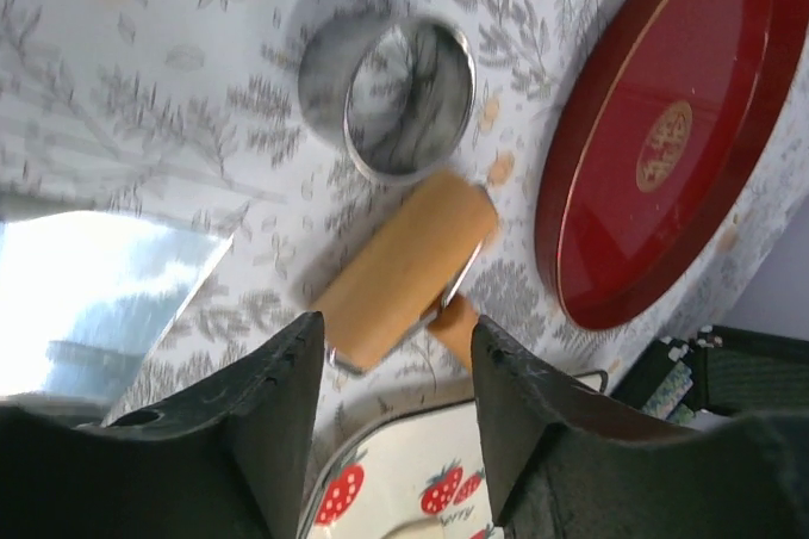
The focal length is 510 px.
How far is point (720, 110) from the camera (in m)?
0.42
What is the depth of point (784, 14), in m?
0.38
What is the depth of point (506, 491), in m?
0.10
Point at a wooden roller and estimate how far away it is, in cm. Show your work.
Pixel: (383, 293)
Opposite edges: (335, 347), (478, 187)
Size in pixels = sqrt((478 - 335)^2 + (347 - 187)^2) = 215 px
True size: about 9.5 cm
Depth = focal length * true size / size in pixels = 510 * 9.5 / 215 = 22.5 cm
